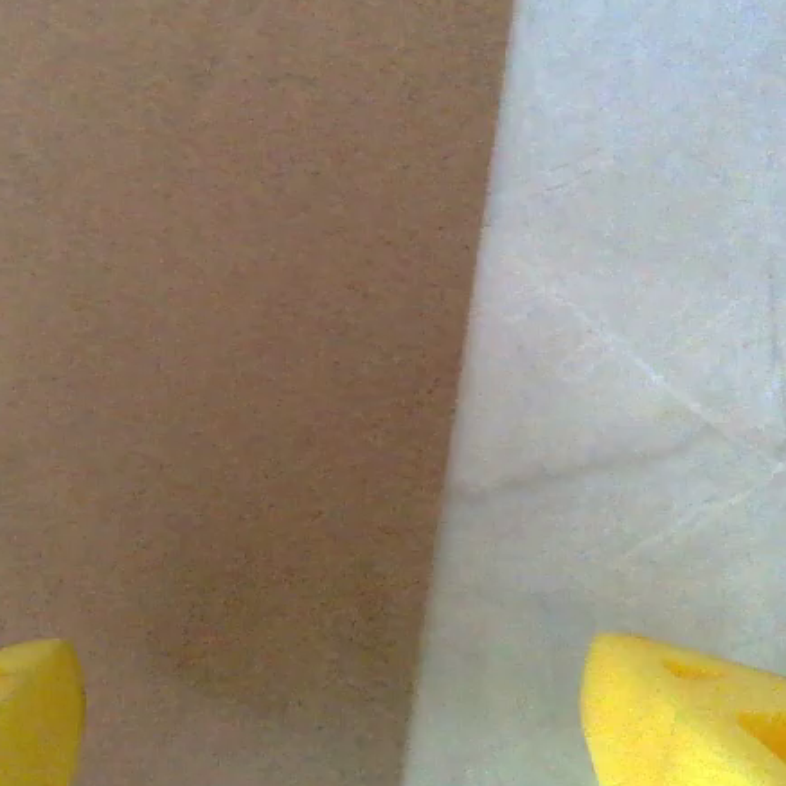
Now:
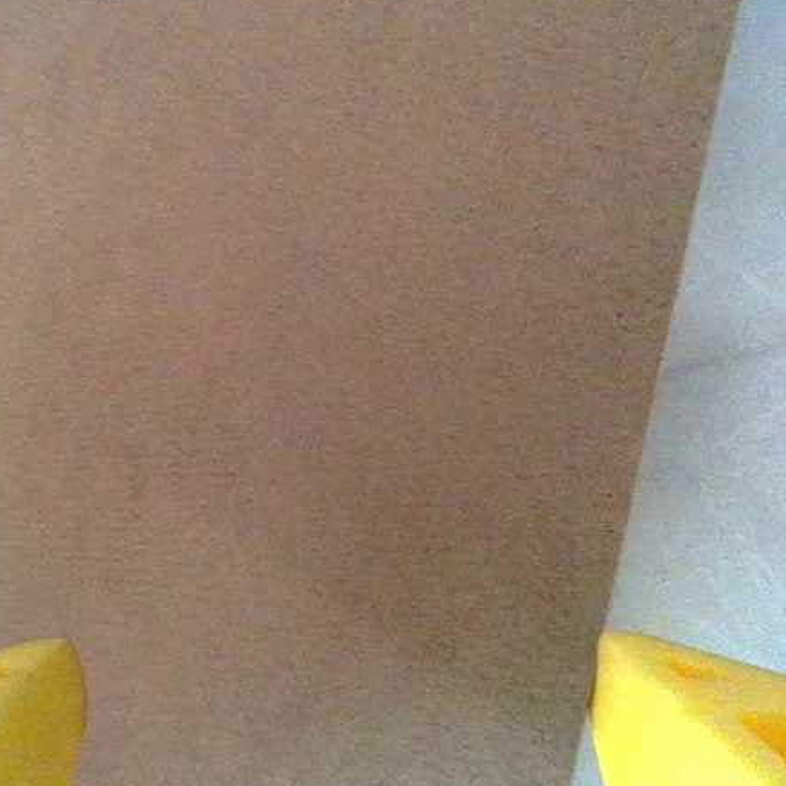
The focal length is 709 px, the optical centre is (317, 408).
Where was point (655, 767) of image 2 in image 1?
on the gripper
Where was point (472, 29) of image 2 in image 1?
[318, 40]
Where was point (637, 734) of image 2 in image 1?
on the gripper
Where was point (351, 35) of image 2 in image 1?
[167, 33]
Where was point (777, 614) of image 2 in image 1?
hidden
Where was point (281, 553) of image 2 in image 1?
hidden
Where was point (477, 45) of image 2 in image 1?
[324, 61]
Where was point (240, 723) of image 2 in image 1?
out of view
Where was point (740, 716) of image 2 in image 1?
on the gripper
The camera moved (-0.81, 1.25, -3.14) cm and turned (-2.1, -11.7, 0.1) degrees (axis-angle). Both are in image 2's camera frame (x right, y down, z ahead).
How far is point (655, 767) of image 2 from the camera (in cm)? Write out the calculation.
Match in image 1: it moves with the camera, so can't triangulate
Depth: about 7.5 cm
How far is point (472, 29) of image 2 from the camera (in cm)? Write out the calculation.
Match in image 1: (318, 40)
Lens distortion: small
Corrected for the turn = (318, 40) rotated by (2.1, 11.7, -0.1) degrees = (466, -2)
Parallax in y = -2 - 29 = -31 px
Pixels from centre = -2 - 408 = -410 px
Depth = (focal length * move down - pixels from centre * move ahead) / parallax = (709 * 1.25 - (-410) * (-3.14)) / (-31) = (886.25 - 1287.4) / (-31) = -401.15 / (-31) = 12.9 cm
